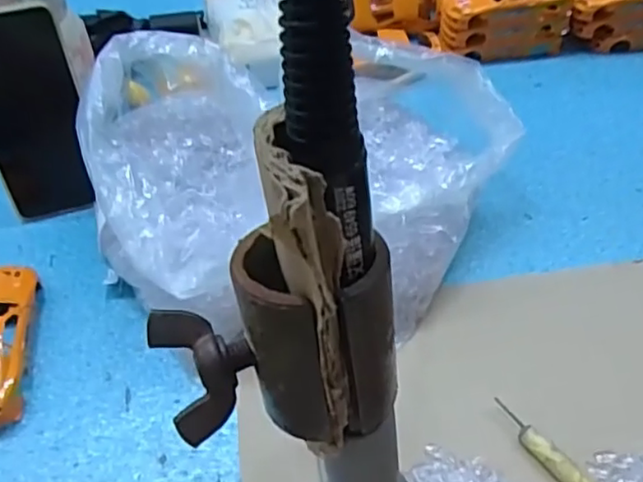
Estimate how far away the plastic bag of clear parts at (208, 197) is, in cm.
46.8
